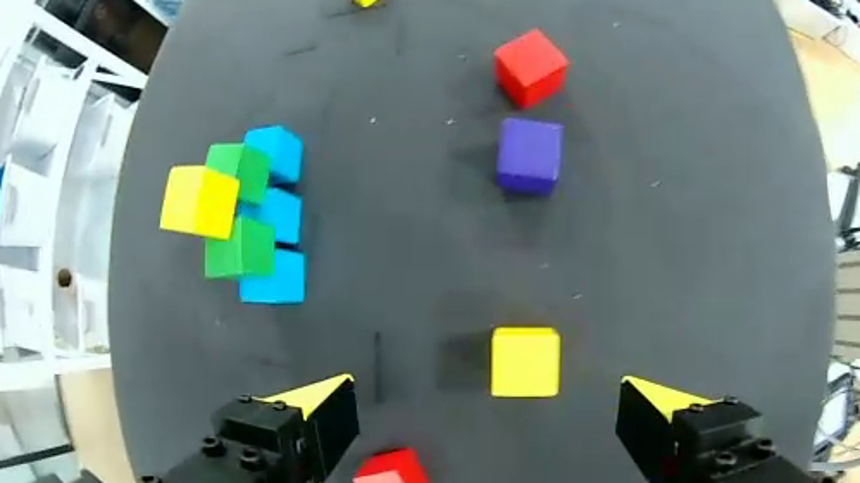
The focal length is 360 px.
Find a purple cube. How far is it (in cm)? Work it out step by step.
Position in the image: (528, 168)
Endpoints: (498, 152), (560, 160)
Size in pixels = √((560 − 498)² + (160 − 152)²) = 63 px
Physical size ≈ 3.1 cm
Depth = focal length × physical size / size in pixels = 360 × 3.1 / 63 = 17.7 cm
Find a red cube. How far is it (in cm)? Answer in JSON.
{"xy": [531, 68], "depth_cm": 17.9}
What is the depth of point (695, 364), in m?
0.184
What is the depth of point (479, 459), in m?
0.187
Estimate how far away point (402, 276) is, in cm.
20.2
